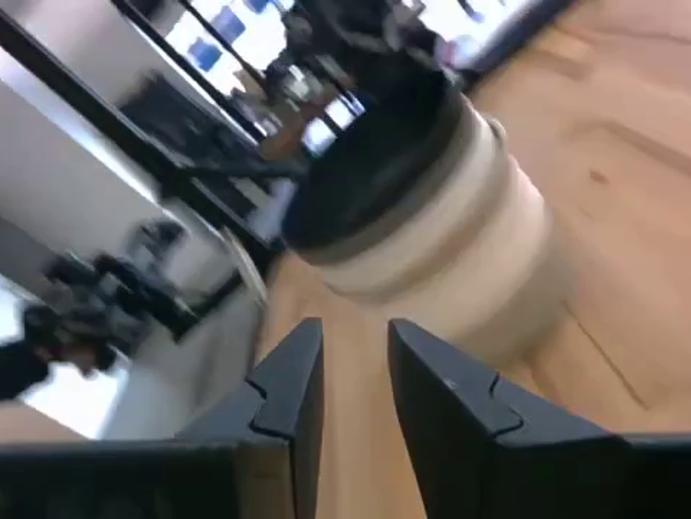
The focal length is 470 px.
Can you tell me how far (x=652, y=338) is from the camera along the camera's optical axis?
0.941 ft

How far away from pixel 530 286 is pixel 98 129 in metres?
0.685

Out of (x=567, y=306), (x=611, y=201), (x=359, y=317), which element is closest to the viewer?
(x=567, y=306)

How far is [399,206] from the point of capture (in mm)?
266

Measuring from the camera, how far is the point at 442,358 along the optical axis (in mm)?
85

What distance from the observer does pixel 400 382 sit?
0.096 meters

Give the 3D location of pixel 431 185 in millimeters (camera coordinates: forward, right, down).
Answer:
(264, 47, -41)

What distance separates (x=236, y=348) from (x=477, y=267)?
52.9cm

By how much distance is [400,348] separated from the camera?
9.6 centimetres

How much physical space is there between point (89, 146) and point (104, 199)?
0.435 metres

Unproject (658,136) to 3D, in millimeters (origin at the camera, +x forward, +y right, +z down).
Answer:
(391, 254, -100)

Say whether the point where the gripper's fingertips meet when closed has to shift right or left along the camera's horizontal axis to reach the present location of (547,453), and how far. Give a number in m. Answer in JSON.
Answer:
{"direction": "right", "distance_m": 0.017}

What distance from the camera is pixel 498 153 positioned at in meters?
0.279

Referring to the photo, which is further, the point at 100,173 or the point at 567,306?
the point at 100,173

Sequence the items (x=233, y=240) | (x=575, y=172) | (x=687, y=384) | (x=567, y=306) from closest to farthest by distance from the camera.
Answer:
1. (x=687, y=384)
2. (x=567, y=306)
3. (x=575, y=172)
4. (x=233, y=240)

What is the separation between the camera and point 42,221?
148.78 inches

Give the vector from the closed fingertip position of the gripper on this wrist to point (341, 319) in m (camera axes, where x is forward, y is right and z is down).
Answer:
(0.448, -0.010, 0.053)

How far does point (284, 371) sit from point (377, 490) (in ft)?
1.067

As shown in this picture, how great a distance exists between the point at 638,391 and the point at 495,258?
11.1 centimetres

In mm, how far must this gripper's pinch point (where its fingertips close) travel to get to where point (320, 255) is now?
189

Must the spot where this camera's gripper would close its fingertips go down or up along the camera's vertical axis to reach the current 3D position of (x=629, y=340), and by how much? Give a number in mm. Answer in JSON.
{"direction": "down", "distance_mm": 32}

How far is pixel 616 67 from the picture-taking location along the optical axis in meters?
0.495

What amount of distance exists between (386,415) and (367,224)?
20.2cm

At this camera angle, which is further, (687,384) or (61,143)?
(61,143)

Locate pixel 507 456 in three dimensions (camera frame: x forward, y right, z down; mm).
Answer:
(58, 20, 24)

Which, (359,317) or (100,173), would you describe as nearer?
(359,317)

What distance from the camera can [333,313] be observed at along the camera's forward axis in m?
0.582
